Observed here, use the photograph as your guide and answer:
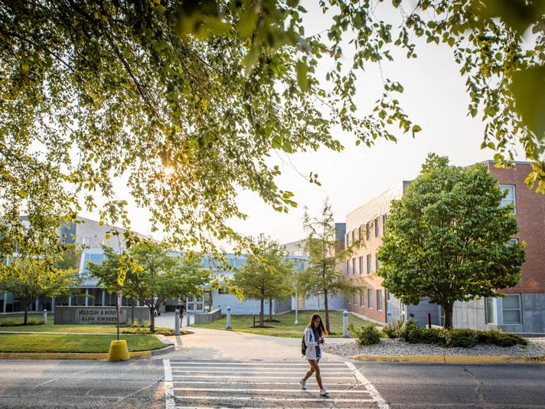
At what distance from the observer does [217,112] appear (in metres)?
7.63

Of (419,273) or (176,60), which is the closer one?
(176,60)

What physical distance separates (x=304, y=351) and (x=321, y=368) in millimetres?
3462

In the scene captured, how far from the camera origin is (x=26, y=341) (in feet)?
60.9

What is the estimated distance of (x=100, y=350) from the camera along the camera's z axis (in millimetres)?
16474

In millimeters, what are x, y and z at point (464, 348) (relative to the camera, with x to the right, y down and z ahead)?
(6626, 4987, 15835)

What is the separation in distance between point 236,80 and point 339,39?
5.23 feet

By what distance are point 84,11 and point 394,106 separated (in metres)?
4.78

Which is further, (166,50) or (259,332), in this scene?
(259,332)

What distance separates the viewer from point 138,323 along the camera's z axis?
31.5 m

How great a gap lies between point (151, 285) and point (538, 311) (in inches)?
835

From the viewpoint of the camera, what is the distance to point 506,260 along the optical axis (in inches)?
678

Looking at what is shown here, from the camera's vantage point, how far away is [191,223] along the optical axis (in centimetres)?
911

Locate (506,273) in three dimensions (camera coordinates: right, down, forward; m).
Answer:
(8.92, 2.61, 17.48)

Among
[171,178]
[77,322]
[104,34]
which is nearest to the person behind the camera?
[104,34]

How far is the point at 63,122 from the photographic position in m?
10.2

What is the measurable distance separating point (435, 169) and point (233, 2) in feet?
54.8

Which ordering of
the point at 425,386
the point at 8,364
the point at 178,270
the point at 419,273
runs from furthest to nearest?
the point at 178,270 > the point at 419,273 > the point at 8,364 > the point at 425,386

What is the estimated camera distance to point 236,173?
27.9 ft

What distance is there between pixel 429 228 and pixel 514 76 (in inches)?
701

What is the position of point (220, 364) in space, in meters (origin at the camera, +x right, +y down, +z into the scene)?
(-1.66, 5.16, 14.68)

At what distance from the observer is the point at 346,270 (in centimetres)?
5494

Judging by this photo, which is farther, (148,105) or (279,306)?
(279,306)
